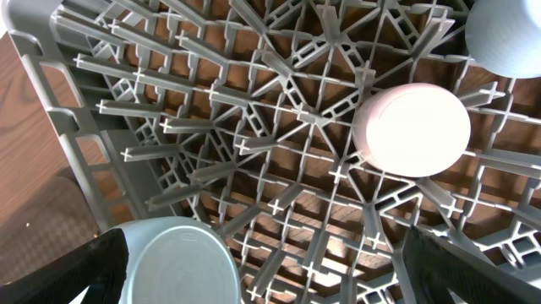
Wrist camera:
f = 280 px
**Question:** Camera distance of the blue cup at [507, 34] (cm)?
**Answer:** 16cm.

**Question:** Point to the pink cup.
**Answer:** [412, 127]

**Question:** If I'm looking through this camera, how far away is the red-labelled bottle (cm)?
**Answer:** Red-labelled bottle not visible.

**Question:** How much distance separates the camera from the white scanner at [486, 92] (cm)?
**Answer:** Not visible.

